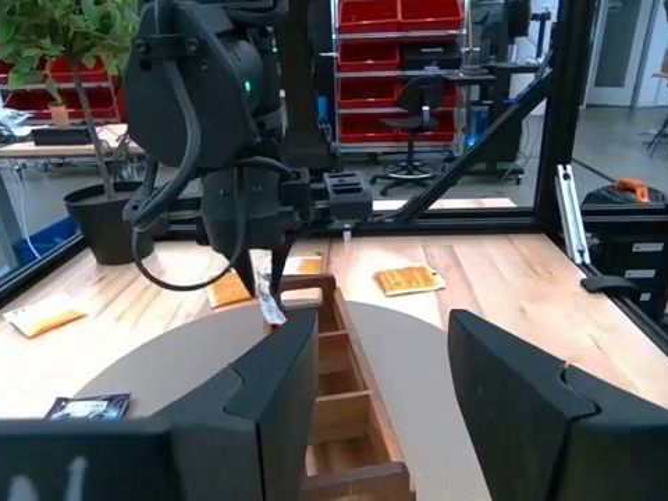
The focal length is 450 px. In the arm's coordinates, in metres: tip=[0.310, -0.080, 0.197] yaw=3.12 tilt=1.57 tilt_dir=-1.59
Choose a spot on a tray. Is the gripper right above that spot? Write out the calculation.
Tray: pixel (341, 376)
Spot straight below the gripper: below the picture
Offset right in the picture ≈ -0.011 m
Offset up in the picture ≈ 0.234 m
Picture right, in the arm's axes = (cos(yaw), sin(yaw)) = (cos(3.12), sin(3.12)) = (-1.000, 0.022)
Picture up, in the arm's axes = (-sin(yaw), cos(yaw)) = (-0.022, -1.000)
Move = offset right × picture right + offset up × picture up = -0.011 × (-1.000, 0.022) + 0.234 × (-0.022, -1.000) = (0.006, -0.234) m
Target = tip + move = (0.310, -0.080) + (0.006, -0.234) = (0.316, -0.314) m
Length of the move = √(0.006² + (-0.234)²) = 0.234 m
Lined up (within 0.02 m)? 0.234 ≥ 0.02, so no
